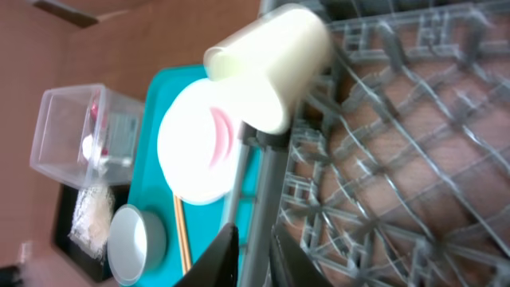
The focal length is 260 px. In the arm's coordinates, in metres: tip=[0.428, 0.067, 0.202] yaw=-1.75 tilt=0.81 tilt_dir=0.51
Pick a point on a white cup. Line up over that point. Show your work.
White cup: at (271, 64)
Where the gripper would land: (363, 204)
Gap right in the picture ≈ -0.026 m
Gap up in the picture ≈ 0.100 m
Picture right, in the arm's axes = (cos(yaw), sin(yaw)) = (cos(-1.75), sin(-1.75)) = (-0.178, -0.984)
Picture up, in the arm's axes = (-sin(yaw), cos(yaw)) = (0.984, -0.178)
Move = gap right × picture right + gap up × picture up = -0.026 × (-0.178, -0.984) + 0.100 × (0.984, -0.178) = (0.103, 0.008) m
New position = tip + move = (0.428, 0.067) + (0.103, 0.008) = (0.531, 0.075) m
Length of the move = √(0.103² + 0.008²) = 0.103 m
Lined up before moving (within 0.02 m)? 0.103 ≥ 0.02, so no
